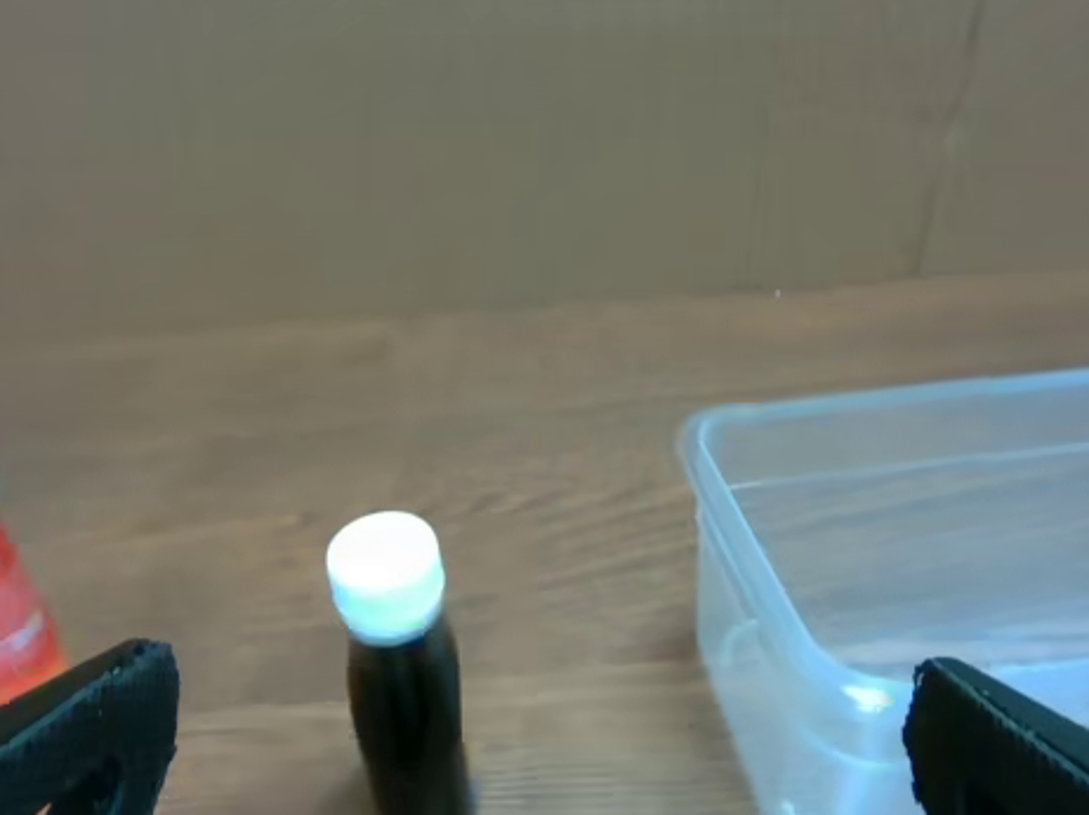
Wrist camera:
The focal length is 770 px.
Prompt: Planning a pinch grasp on the white cap at (383, 550): how wide is it?
1: 5.3cm
2: 2.7cm
Response: 2

Prompt: Let me know the depth of the white cap at (383, 550).
1: 19.5cm
2: 33.1cm
Response: 1

